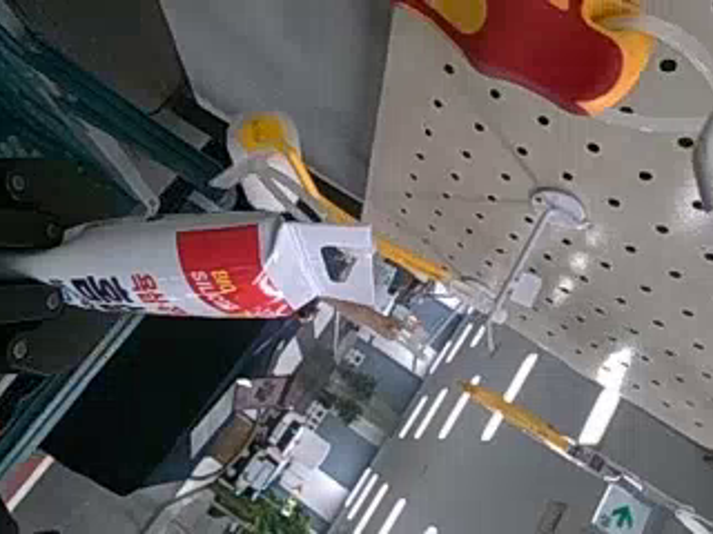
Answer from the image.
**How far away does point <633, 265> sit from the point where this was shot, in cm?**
31.4 cm

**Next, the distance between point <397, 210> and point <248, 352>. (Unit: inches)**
49.0 in

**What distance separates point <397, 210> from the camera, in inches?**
17.4 in

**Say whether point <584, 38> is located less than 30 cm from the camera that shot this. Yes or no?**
Yes

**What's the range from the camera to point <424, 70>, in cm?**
28.1 cm

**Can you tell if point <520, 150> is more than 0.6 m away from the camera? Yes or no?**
No

